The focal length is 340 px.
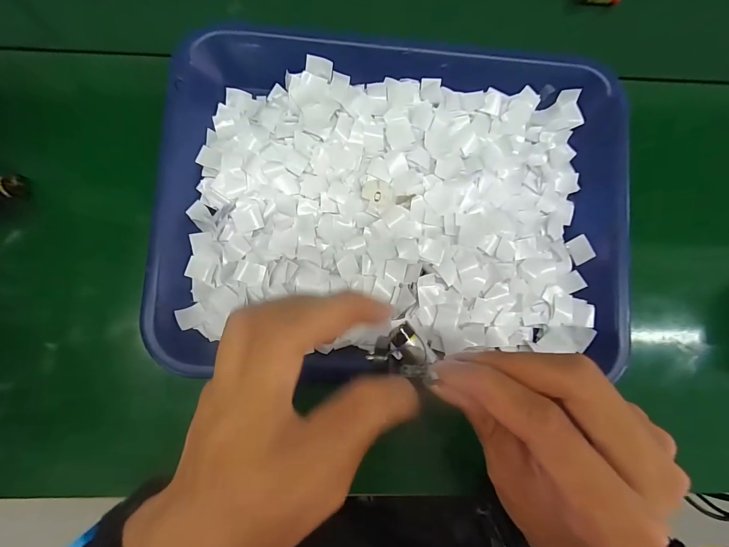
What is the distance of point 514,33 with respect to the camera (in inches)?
13.63

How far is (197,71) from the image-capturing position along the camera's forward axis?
0.255m

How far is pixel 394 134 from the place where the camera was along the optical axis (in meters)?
0.272

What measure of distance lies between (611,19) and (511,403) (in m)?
0.581

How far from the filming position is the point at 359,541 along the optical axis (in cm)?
26.8

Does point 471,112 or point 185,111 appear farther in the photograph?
point 471,112

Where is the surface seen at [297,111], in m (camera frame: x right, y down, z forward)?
(-0.052, -0.125, 0.269)

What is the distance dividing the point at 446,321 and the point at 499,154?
0.138m

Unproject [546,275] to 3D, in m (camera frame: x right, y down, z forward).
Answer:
(0.139, 0.002, 0.263)

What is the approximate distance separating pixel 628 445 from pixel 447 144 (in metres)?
0.224

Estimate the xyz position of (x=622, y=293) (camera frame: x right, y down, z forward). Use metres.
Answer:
(0.186, 0.014, 0.250)

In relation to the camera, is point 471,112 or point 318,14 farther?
point 318,14

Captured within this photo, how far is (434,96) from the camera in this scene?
278 mm

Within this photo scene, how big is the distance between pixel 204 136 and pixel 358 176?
4.67 inches

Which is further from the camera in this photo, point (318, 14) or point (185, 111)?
point (318, 14)

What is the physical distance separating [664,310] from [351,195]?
479 mm

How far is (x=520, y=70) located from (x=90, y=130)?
52.6cm

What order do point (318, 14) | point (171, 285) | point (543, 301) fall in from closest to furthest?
point (171, 285)
point (543, 301)
point (318, 14)

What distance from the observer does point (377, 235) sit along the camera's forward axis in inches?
10.11

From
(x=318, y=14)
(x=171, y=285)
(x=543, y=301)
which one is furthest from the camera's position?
(x=318, y=14)

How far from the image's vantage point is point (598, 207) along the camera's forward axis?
266 mm

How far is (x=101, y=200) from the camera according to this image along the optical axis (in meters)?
0.489

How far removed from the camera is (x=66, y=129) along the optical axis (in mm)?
443
